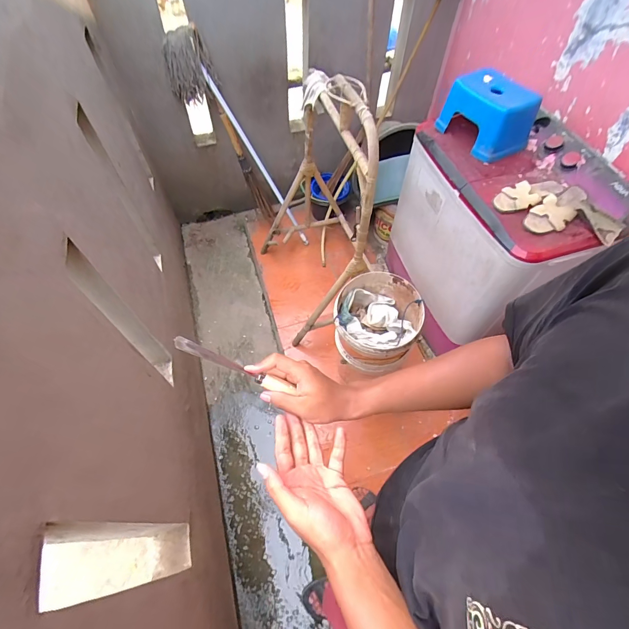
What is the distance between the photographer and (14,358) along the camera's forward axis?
46.5 centimetres

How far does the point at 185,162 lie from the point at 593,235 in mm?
1775

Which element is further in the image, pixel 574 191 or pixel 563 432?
pixel 574 191

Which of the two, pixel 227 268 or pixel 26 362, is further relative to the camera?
pixel 227 268

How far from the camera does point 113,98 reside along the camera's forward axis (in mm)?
1294

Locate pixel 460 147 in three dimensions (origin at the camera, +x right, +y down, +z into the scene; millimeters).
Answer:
(525, -599, 1265)

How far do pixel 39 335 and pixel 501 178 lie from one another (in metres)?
1.290

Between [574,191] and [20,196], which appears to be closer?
[20,196]

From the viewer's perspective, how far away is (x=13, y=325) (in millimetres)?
477

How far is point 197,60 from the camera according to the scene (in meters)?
1.406

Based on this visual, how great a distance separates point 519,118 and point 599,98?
247 mm

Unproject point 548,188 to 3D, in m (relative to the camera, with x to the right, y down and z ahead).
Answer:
(0.733, -0.394, 1.101)

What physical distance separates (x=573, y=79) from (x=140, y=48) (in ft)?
5.209

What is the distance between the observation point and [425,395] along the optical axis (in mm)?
501

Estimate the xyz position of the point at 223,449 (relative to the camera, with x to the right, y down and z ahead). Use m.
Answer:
(-0.391, 0.581, 1.513)

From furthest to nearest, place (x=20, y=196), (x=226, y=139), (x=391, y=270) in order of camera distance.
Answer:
1. (x=391, y=270)
2. (x=226, y=139)
3. (x=20, y=196)

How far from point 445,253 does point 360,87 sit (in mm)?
636

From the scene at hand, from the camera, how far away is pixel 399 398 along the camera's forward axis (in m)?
0.501

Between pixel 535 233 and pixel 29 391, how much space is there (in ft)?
4.019

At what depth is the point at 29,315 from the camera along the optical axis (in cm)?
51.5

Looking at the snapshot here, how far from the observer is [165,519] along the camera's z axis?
32.04 inches

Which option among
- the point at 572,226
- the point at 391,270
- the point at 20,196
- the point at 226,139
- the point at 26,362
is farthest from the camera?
the point at 391,270

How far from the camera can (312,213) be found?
2069mm
